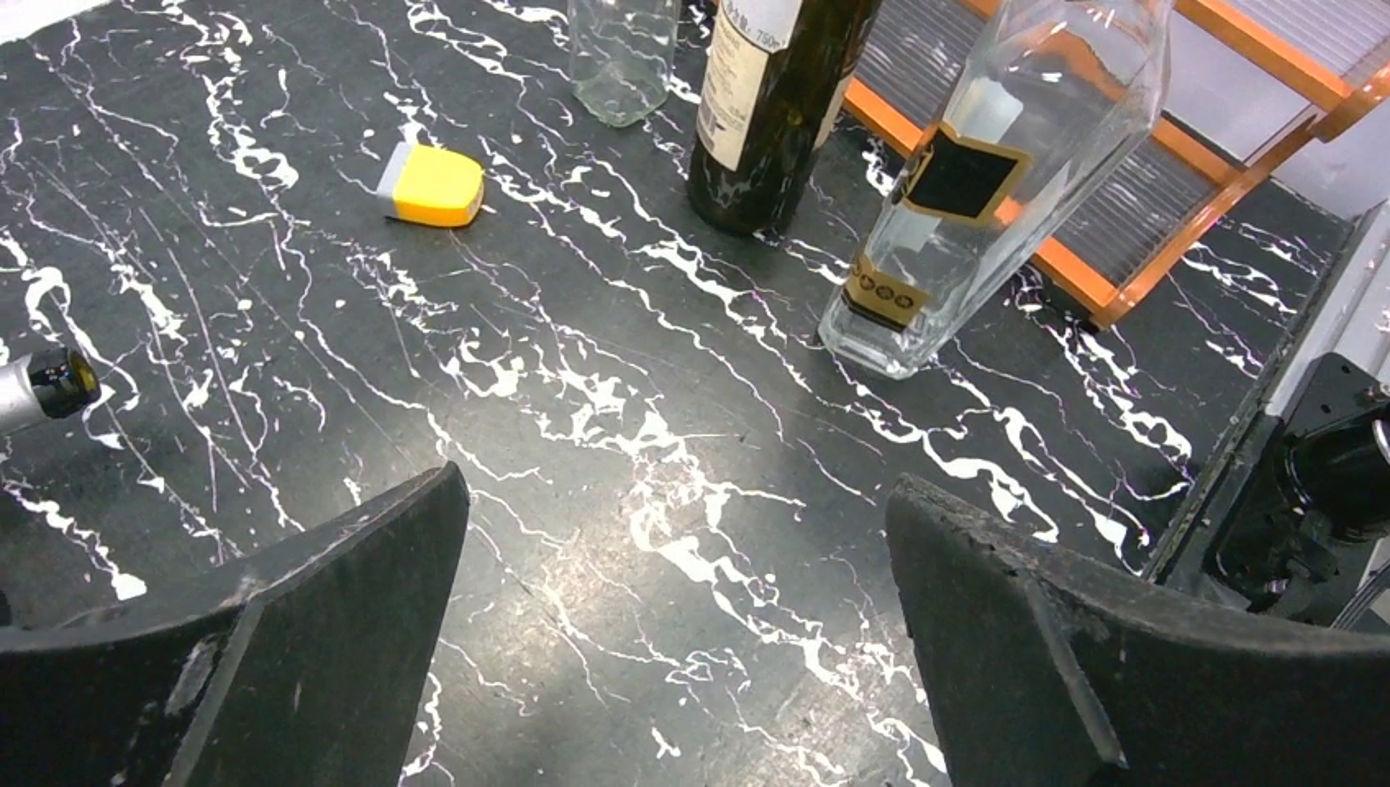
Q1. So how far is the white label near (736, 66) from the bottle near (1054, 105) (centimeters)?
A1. 15.1 cm

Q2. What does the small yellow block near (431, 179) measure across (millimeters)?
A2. 56 mm

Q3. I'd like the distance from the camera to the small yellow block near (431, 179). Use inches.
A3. 16.0 in

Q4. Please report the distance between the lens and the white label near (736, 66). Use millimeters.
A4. 343 mm

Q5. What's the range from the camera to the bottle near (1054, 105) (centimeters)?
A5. 25.3 cm

